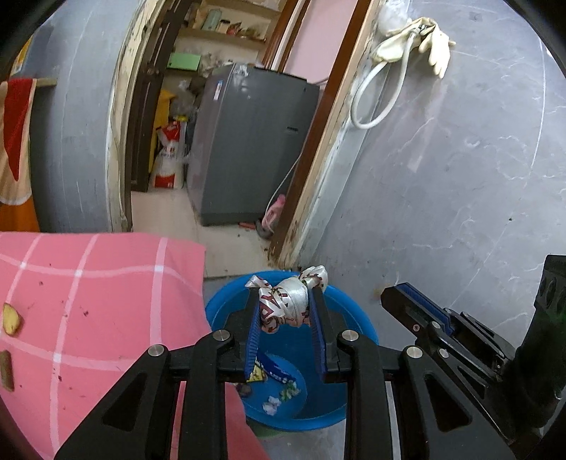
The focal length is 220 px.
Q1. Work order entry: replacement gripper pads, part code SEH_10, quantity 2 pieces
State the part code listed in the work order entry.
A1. The part code listed is SEH_10.

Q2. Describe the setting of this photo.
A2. It is an indoor room with grey walls and an open doorway leading to another room.

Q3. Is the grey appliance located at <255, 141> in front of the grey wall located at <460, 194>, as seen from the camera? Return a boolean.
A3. false

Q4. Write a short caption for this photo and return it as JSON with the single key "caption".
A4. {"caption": "A robot gripper holds a crumpled patterned cloth near a pink striped cover"}

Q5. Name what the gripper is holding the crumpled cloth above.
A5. A blue tub

